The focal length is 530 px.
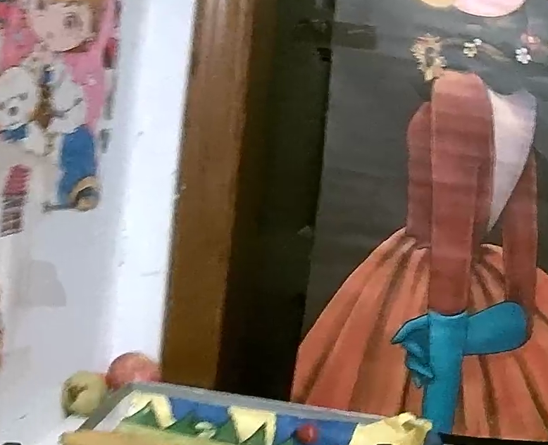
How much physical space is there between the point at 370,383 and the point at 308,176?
0.374m

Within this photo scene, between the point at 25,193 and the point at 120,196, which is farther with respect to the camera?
the point at 120,196

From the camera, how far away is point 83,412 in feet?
1.729

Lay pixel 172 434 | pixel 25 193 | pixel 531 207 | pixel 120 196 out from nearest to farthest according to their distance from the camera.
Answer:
1. pixel 25 193
2. pixel 172 434
3. pixel 120 196
4. pixel 531 207

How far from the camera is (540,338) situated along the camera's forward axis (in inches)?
33.82

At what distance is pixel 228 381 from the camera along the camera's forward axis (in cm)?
76.4

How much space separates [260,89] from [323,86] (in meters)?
0.150

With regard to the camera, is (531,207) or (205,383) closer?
(205,383)

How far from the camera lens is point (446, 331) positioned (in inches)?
34.20

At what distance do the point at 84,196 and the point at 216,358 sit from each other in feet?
0.914

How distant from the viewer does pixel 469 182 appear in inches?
34.26

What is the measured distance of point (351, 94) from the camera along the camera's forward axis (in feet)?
2.901

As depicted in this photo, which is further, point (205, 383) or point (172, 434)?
point (205, 383)

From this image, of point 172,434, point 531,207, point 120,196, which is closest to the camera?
point 172,434

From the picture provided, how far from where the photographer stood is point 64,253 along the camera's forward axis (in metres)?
0.524

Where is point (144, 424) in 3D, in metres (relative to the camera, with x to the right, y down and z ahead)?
(-0.142, 0.223, 0.537)

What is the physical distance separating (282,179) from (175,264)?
11.27 inches

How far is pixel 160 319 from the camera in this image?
681 millimetres

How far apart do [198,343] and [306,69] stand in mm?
506

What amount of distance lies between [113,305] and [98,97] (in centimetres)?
27.8

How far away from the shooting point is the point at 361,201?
0.881 meters

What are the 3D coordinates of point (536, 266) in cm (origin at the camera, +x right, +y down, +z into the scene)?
(47.8, 5.9, 86.1)

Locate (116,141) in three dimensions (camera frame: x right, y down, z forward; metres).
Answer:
(-0.193, -0.107, 0.632)
